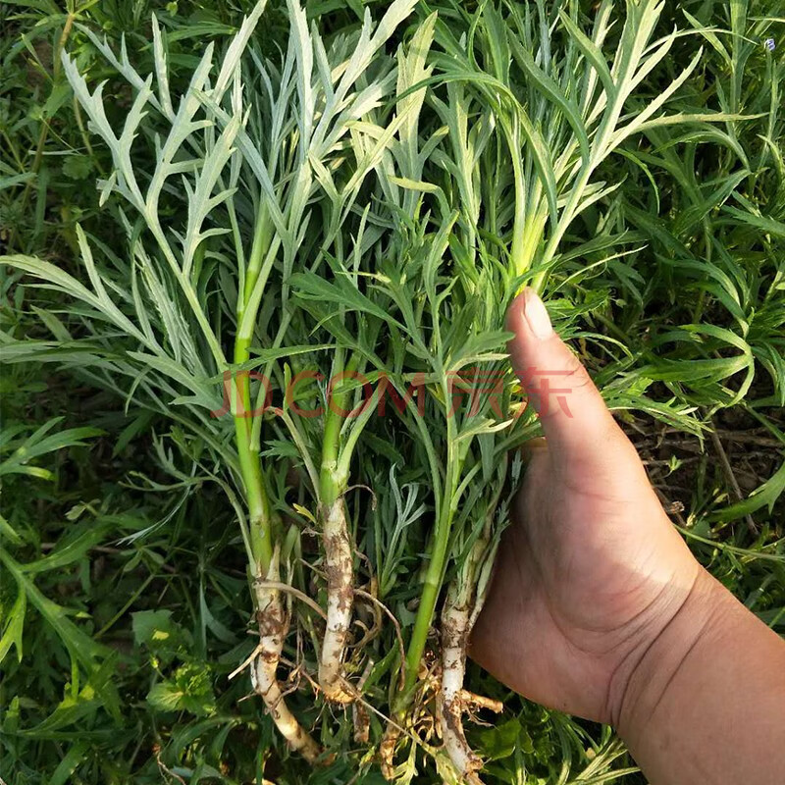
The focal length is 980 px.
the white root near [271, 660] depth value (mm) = 322
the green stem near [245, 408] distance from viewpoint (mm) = 304
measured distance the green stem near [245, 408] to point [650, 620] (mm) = 152
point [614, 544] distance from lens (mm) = 319
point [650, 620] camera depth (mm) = 330
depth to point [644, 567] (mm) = 321
